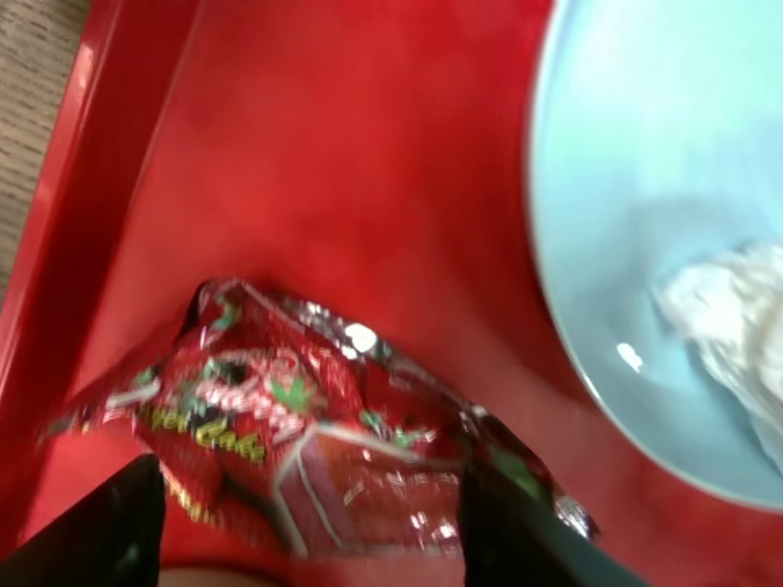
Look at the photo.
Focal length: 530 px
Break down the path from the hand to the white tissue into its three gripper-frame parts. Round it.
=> You'd move 4 inches to the right, 1 inch up and 1 inch forward.
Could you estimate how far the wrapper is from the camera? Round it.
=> It's about 4 inches away.
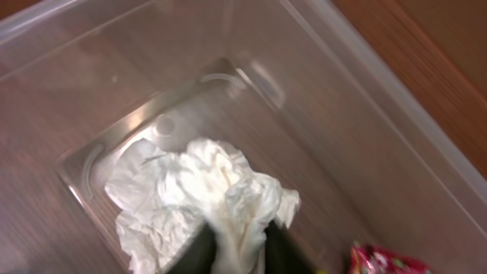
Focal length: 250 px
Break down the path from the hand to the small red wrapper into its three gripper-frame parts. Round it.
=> You'd move 4 inches to the right, 3 inches down and 2 inches forward.
